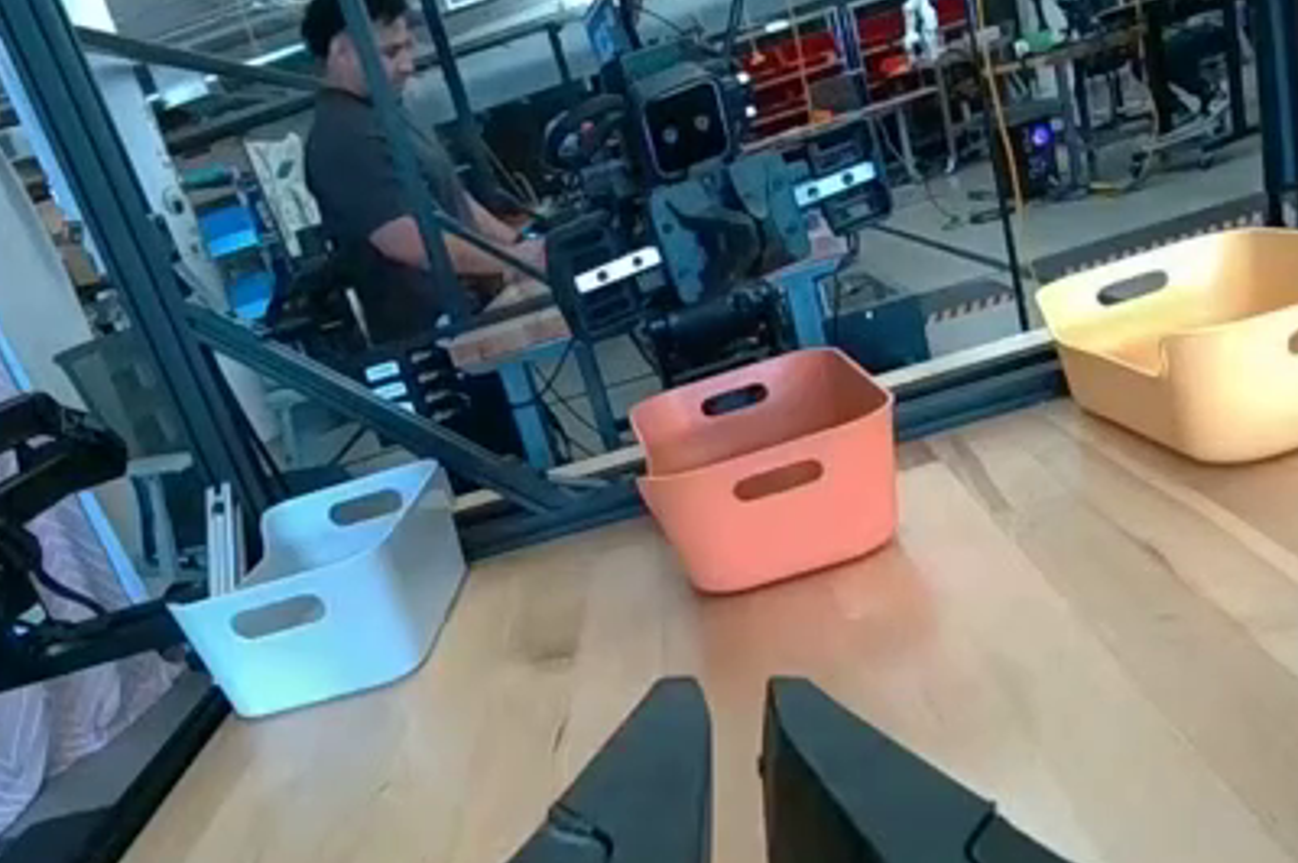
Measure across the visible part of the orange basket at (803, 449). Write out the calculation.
Physical span ≈ 13.2 cm
Edges: (651, 505), (891, 435)
Span in pixels = √((891 − 651)² + (505 − 435)²) = 250 px
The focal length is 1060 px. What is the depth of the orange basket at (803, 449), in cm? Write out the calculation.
Distance = focal length × physical span ÷ span in pixels = 1060 × 13.2 ÷ 250 = 56.0 cm
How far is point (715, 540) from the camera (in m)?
0.559
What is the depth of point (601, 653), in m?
0.545
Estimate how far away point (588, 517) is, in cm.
76.8
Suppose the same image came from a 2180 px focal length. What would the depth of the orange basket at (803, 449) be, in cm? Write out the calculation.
Distance = focal length × physical span ÷ span in pixels = 2180 × 13.2 ÷ 250 = 115.1 cm
